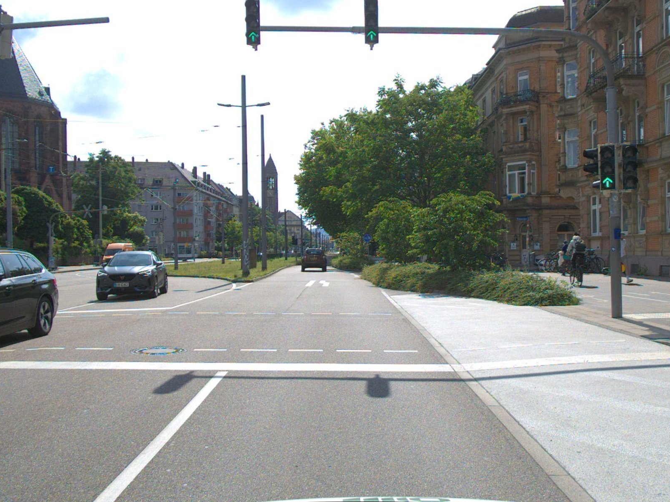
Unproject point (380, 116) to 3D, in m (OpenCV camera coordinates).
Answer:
(3.54, -9.94, 52.19)

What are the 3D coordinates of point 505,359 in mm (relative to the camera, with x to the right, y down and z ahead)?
(2267, 1386, 8945)

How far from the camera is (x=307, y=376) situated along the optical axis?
800cm

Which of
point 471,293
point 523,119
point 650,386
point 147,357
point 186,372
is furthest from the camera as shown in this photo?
point 523,119

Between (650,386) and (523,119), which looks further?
(523,119)

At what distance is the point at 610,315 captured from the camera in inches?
518

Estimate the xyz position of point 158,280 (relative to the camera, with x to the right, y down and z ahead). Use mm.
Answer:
(-5834, 917, 22612)

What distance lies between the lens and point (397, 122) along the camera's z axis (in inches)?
2076

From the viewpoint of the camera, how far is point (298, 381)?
7727mm

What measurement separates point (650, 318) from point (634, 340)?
2.90m

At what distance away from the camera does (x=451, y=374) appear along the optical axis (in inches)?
321

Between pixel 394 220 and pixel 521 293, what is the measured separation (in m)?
15.2

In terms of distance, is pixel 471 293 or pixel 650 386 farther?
pixel 471 293

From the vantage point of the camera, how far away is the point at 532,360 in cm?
866

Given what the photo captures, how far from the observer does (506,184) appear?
50.9 metres

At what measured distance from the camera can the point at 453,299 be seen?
19211mm

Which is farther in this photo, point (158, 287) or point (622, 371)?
point (158, 287)

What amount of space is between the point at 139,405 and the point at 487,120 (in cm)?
5623

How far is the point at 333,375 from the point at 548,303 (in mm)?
9594

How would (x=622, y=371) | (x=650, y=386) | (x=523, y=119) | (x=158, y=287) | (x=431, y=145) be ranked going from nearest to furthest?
(x=650, y=386) < (x=622, y=371) < (x=158, y=287) < (x=523, y=119) < (x=431, y=145)

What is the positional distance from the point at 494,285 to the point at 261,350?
1052cm

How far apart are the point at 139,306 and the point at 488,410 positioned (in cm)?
1366

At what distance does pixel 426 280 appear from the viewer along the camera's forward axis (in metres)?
23.7
